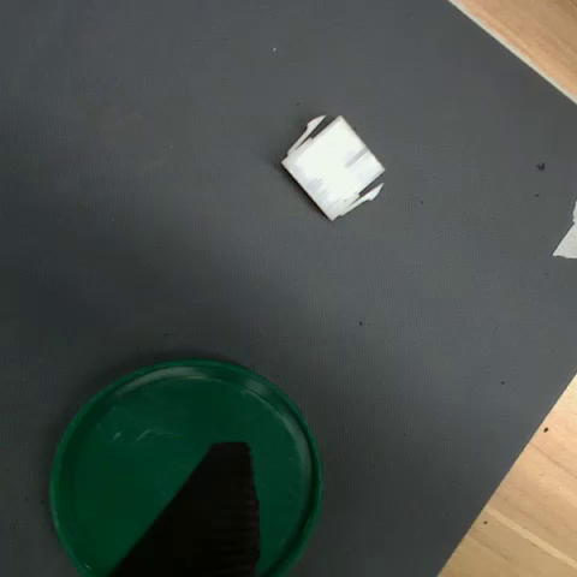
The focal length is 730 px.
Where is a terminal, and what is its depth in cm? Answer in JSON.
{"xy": [332, 166], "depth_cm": 24.1}
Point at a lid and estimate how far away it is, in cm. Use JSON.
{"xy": [144, 446], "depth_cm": 24.8}
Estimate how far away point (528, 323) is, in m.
0.26
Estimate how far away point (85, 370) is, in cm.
24.5
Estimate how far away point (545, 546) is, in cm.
26.9
